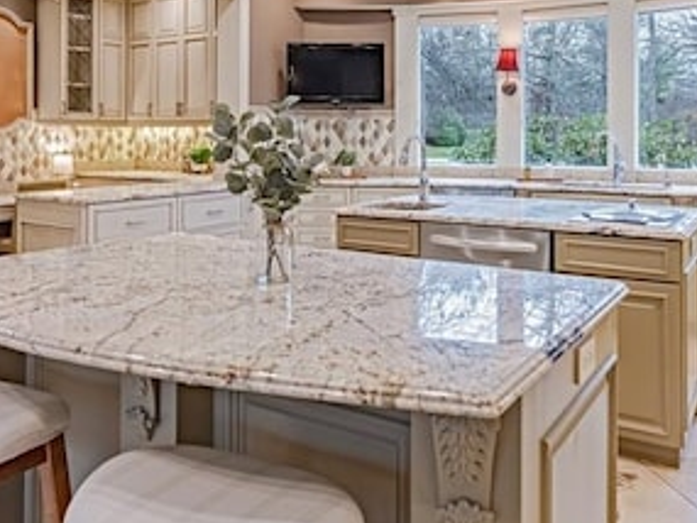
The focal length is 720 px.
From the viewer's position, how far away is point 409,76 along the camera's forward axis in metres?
6.34

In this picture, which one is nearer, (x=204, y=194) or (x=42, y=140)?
(x=204, y=194)

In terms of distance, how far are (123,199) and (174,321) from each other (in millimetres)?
3550

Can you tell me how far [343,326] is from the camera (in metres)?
1.46

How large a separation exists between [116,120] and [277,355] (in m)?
6.05

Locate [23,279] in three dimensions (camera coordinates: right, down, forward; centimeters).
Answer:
(-81, 3, 194)

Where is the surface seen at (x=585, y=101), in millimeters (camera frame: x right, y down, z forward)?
(1998, -1347, 5743)

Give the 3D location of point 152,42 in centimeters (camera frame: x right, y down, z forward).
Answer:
(-175, -200, 653)

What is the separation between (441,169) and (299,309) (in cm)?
496

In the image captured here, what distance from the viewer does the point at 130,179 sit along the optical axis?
6.58 meters

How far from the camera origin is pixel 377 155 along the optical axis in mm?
6587

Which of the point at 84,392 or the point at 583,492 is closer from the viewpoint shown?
the point at 583,492

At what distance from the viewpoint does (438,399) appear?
1.07 meters

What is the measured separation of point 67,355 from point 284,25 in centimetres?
543

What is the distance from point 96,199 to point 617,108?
3904 millimetres

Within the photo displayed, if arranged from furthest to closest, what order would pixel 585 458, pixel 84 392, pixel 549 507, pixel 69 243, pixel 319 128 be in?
1. pixel 319 128
2. pixel 69 243
3. pixel 84 392
4. pixel 585 458
5. pixel 549 507

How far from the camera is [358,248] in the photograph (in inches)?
146

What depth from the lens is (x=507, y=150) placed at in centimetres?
612

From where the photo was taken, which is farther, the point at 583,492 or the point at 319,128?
the point at 319,128

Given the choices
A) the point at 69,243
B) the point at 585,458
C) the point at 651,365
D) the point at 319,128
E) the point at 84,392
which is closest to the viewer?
the point at 585,458

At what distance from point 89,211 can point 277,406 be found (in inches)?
136

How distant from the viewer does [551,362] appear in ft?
4.02

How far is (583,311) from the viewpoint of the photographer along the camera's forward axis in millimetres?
1514
